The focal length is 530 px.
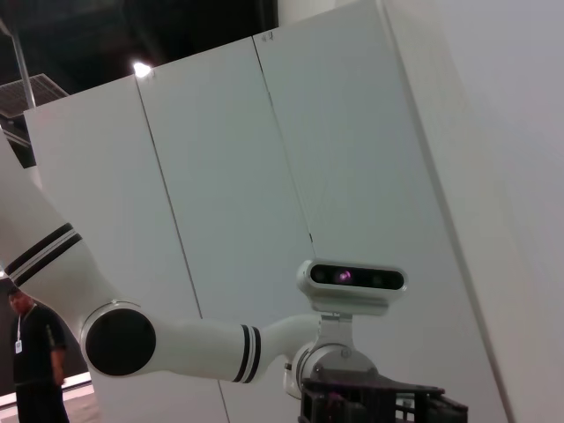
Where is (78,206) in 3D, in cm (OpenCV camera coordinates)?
(-57.2, -1.9, 146.9)

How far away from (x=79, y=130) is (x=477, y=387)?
1263 millimetres

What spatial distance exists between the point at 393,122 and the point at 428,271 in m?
0.412

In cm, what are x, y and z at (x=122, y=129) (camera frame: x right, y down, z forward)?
(-45.7, -23.4, 148.4)

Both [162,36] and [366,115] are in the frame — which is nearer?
[366,115]

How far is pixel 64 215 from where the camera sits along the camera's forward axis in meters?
1.470

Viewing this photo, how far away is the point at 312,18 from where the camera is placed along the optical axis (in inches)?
58.55

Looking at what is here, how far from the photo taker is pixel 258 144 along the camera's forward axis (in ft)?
4.823

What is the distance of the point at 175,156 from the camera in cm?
147.4

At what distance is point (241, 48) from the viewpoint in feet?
4.920

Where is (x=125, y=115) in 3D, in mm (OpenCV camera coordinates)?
(-451, -271, 1487)

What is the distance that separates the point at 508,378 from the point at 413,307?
0.900 ft

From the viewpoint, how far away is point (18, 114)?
4681mm

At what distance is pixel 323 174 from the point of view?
145.3cm

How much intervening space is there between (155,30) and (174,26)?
0.534 feet

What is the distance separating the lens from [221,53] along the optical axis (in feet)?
4.922

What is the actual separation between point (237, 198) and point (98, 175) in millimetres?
388

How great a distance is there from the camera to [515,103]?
863 mm

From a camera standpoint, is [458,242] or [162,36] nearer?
[458,242]

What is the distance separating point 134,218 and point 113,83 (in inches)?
15.27

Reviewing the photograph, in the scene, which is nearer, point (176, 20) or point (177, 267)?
point (177, 267)
